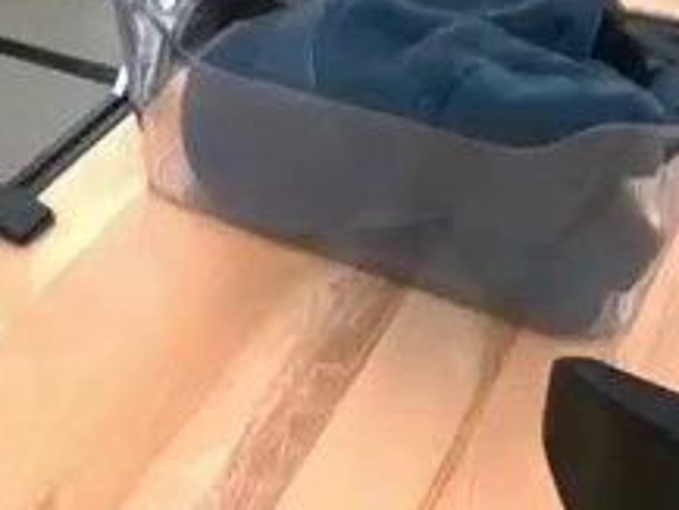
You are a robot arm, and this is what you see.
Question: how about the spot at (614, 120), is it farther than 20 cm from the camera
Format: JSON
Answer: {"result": true}

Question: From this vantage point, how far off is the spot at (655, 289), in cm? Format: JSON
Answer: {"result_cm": 46.1}

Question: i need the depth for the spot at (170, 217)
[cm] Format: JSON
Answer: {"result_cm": 47.8}

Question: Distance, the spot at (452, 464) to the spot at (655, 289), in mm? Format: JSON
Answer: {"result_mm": 137}

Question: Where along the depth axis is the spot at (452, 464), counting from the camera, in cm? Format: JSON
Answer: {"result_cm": 37.9}

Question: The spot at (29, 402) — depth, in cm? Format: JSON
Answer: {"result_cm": 38.3}

